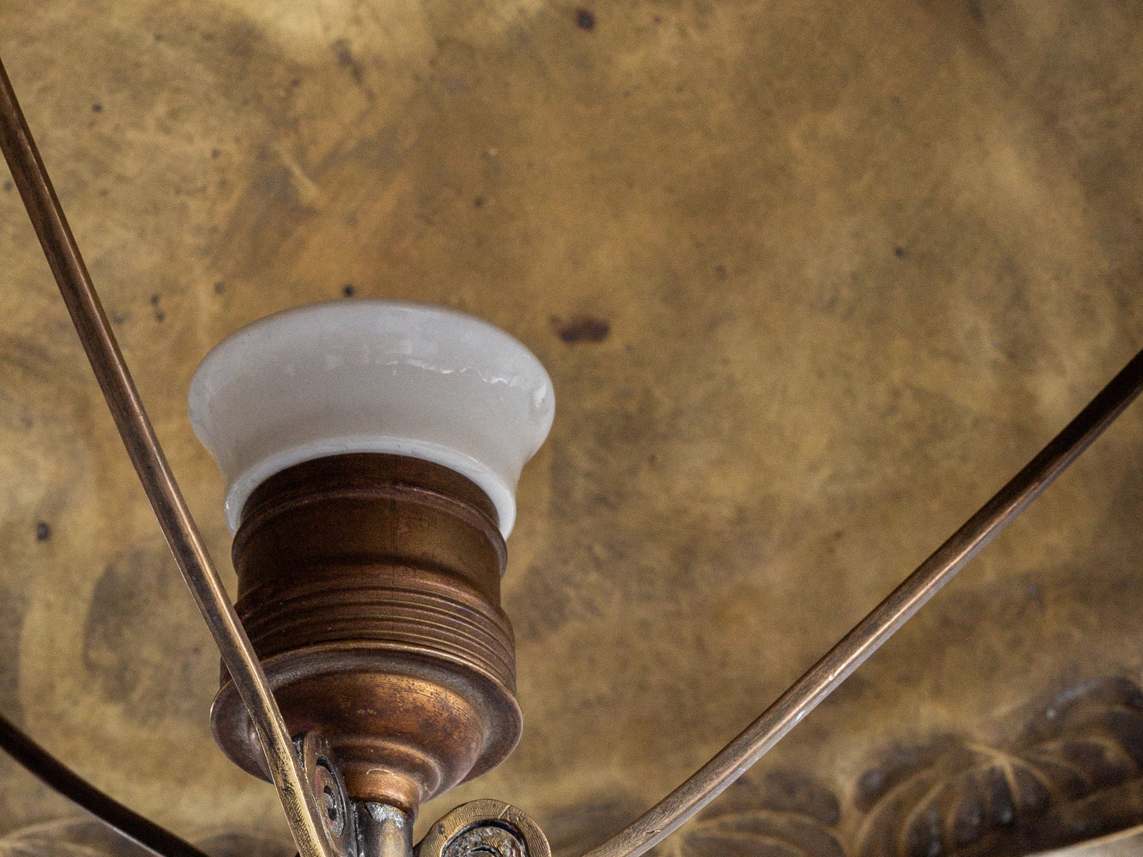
please estimate depth for the thin brass support rod seen at column 61, row 771
Round it.
0.45 metres
What depth does the camera see the brass bulb socket seen at column 378, row 624 at? Round it.
0.40 metres
Depth reading at pixel column 914, row 48? Round it.
0.45 metres
